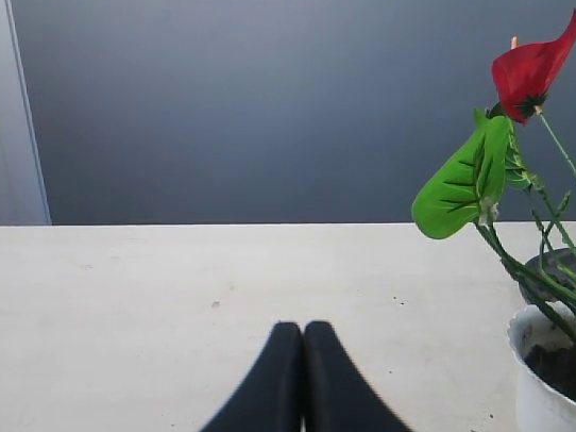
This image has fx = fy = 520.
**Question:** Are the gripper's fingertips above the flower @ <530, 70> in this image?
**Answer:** no

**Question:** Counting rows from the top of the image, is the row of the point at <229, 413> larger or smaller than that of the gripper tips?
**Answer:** larger

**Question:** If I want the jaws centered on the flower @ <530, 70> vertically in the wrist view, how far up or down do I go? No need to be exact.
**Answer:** 4 cm up

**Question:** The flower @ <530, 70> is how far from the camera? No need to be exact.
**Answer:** 36 cm

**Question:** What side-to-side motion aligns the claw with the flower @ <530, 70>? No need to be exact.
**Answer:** 16 cm right

